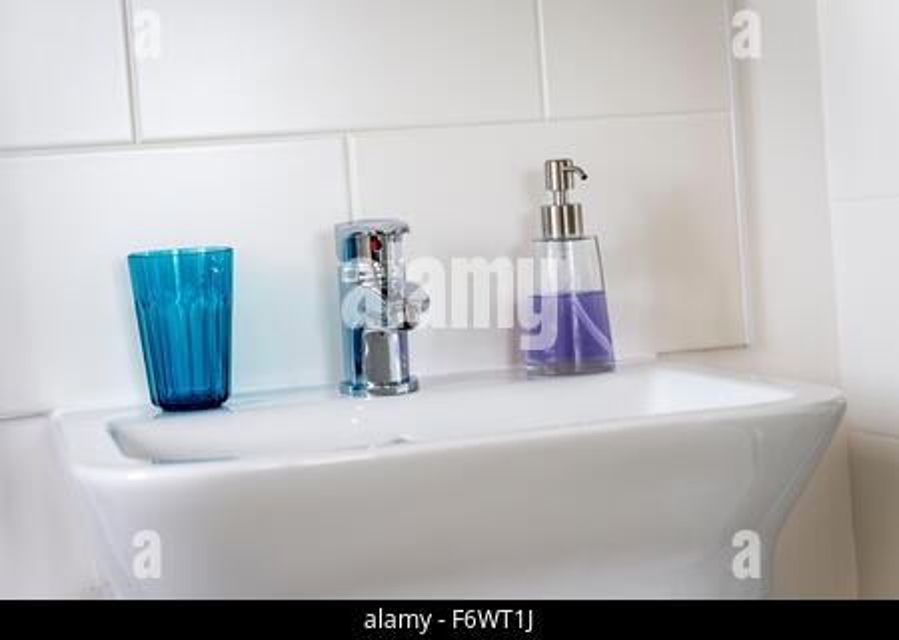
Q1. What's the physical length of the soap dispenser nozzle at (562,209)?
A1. I make the soap dispenser nozzle at (562,209) about 0.2 ft.

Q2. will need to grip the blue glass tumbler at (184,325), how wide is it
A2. Just about 0.2 ft.

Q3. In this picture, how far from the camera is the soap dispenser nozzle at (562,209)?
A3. It's 4.6 ft away.

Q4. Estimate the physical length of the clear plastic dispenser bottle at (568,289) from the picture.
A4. It measures roughly 0.6 ft.

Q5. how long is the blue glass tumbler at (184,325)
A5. 0.4 ft, roughly.

